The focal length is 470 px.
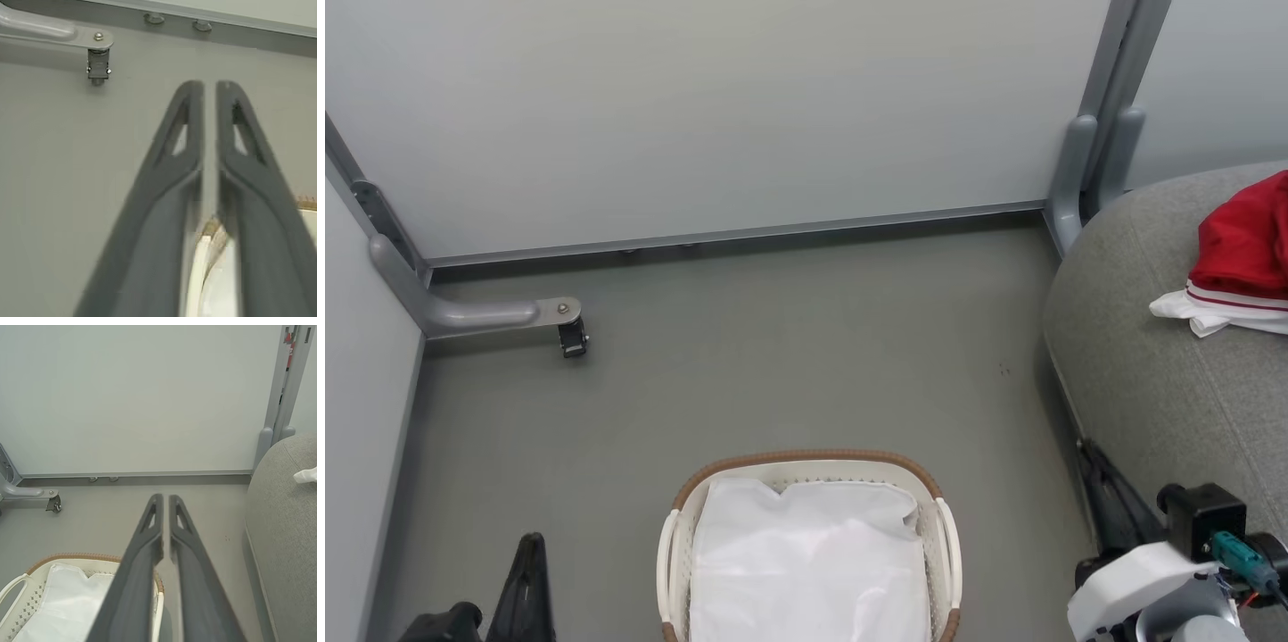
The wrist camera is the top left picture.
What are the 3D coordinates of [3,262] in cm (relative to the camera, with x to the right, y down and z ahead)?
(-16.9, 11.1, 55.6)

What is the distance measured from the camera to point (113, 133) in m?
0.681

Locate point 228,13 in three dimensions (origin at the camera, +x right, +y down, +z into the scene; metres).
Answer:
(0.120, -0.247, 0.767)

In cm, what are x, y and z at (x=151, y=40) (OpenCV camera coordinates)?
(-1.2, -21.2, 82.1)

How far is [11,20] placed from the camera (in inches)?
26.26

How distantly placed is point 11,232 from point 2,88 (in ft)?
0.792

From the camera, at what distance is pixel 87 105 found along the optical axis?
71.1 cm

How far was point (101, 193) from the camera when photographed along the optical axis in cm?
62.1

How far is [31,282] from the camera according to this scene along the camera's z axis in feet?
1.792

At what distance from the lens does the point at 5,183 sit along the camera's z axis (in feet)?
2.025

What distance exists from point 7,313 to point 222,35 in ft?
1.901

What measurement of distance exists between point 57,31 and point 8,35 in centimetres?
7.0

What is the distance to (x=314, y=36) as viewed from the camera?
2.582 ft

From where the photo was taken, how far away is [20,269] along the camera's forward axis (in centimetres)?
55.4

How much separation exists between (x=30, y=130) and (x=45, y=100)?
0.200 ft

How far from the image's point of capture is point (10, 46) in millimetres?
771
